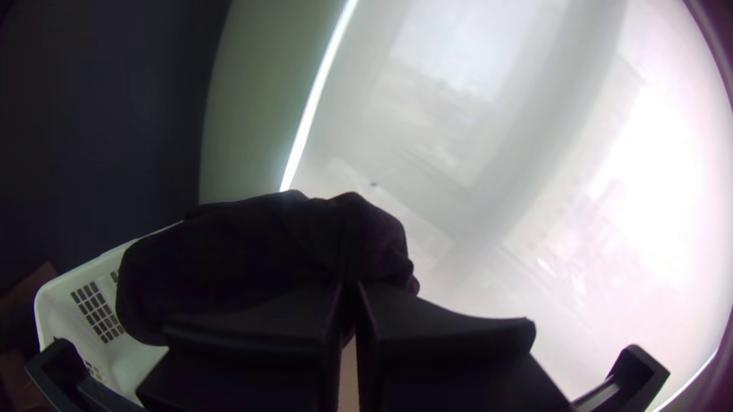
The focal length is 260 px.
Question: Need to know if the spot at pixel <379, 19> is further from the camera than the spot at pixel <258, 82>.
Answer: Nope.

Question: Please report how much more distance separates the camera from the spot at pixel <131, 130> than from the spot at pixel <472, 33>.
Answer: Approximately 328 mm.

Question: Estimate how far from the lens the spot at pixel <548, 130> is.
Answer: Approximately 384 mm.

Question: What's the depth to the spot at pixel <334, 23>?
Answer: That's 544 mm.

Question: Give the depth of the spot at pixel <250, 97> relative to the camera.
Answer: Maybe 800 mm.

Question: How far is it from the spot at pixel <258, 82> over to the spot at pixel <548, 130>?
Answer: Roughly 823 mm.

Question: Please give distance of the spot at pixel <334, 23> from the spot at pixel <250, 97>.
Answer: 404 mm or so.

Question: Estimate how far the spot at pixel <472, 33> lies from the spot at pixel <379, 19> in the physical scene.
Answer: The distance is about 212 mm.

